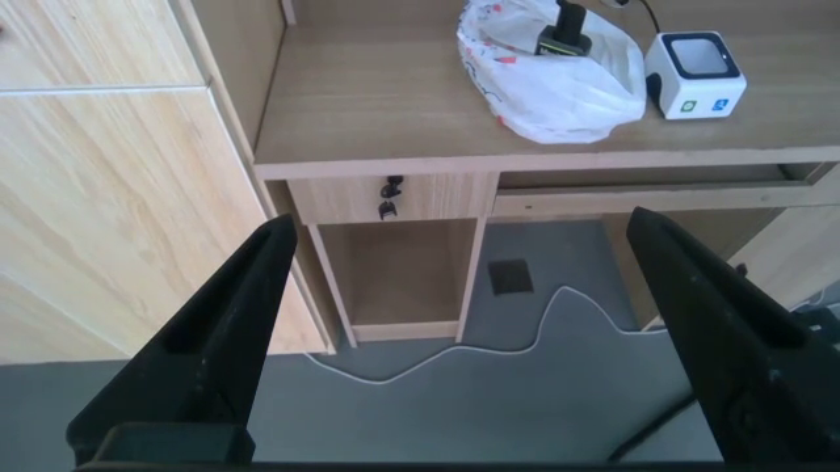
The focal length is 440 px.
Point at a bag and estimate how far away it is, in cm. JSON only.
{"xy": [551, 72], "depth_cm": 52.2}
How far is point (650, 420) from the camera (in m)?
1.056
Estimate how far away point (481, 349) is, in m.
1.127
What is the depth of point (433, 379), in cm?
108.0
